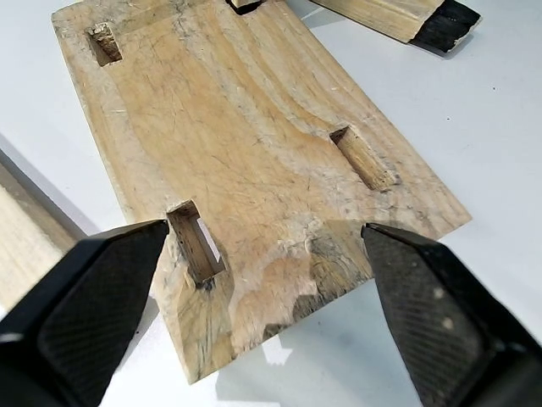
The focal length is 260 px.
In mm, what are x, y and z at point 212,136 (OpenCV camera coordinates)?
(-31, -42, 133)

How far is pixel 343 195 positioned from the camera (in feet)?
0.405

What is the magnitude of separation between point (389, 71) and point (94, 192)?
0.715 feet

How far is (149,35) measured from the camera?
0.160 metres

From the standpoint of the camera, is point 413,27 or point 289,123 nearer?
point 289,123

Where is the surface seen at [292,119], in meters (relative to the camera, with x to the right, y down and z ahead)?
(0.011, -0.053, 0.139)

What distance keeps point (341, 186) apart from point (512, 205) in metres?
0.115

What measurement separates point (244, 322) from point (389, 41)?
22.7 cm

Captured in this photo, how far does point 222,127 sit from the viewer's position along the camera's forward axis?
0.137 m

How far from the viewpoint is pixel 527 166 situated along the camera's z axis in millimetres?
164

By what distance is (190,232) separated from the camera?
11.4cm

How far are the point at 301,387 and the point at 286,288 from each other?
0.054 m

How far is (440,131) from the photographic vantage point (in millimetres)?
172

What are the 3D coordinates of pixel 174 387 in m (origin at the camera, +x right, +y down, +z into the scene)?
(-0.047, 0.081, 0.123)

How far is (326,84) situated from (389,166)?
61 mm

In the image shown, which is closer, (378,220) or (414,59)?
(378,220)

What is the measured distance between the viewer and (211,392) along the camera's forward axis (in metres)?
0.122

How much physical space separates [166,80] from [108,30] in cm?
6.2

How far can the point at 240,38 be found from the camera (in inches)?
6.30

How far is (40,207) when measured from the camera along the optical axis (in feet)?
0.494

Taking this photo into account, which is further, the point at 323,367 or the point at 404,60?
the point at 404,60
